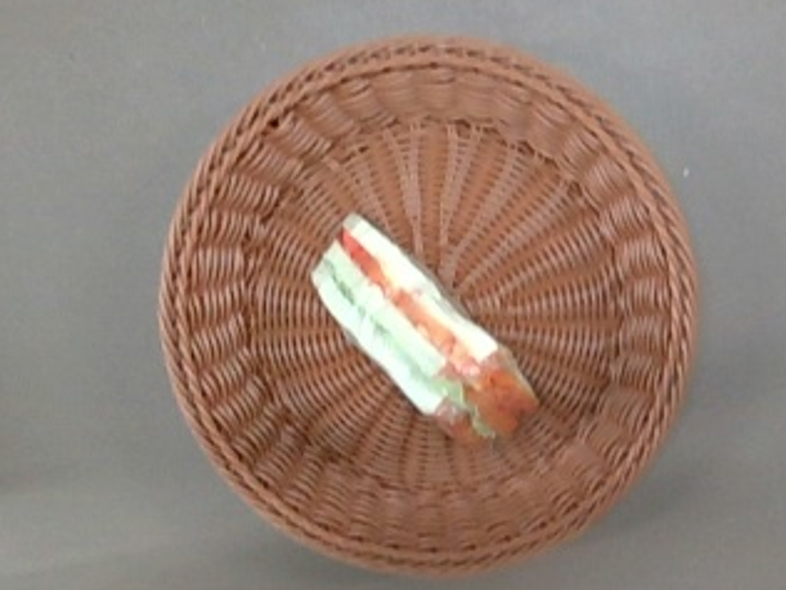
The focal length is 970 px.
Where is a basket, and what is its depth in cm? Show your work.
Location: (252, 384)
Opposite edges: (160, 306), (697, 306)
Apparent size = 697 - 160 = 537 px
Physical size ≈ 29.2 cm
Distance from the camera = focal length · physical size / apparent size = 970 · 29.2 / 537 = 52.7 cm
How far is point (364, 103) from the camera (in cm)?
52.3
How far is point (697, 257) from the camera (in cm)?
57.5
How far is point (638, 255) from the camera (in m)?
0.542
